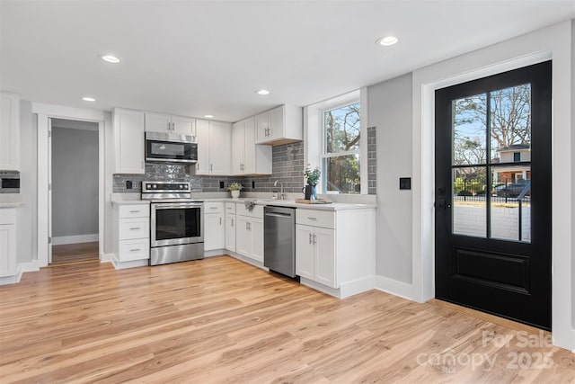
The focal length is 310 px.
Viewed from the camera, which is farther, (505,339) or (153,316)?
(153,316)

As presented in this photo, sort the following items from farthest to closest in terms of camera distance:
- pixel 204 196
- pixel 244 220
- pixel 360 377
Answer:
pixel 204 196 → pixel 244 220 → pixel 360 377

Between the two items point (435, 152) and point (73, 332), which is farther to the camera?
point (435, 152)

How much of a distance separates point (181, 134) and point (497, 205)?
4.29 metres

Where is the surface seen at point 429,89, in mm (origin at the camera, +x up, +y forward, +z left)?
(985, 3029, -1370)

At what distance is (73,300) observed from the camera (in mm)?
3062

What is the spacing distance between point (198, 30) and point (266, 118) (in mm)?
2420

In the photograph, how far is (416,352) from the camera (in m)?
2.10

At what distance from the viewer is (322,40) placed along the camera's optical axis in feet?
7.97

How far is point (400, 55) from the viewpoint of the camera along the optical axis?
106 inches

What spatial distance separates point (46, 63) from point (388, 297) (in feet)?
12.9

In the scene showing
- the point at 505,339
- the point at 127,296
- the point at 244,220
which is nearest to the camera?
the point at 505,339

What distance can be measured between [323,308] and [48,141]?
4396 mm

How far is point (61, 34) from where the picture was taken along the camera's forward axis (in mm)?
2328

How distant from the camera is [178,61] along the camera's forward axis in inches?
112

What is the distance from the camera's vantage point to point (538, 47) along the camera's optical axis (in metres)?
2.25

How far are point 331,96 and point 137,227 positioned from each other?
317cm

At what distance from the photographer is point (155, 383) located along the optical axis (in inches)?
69.0

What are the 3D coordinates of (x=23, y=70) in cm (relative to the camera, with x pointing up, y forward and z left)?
(118, 306, 256)

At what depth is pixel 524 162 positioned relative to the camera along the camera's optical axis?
2.46 meters

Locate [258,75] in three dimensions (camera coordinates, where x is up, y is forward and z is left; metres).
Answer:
(1.19, 3.22, 0.30)

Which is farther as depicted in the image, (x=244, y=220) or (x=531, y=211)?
(x=244, y=220)

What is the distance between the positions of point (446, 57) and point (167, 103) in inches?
134
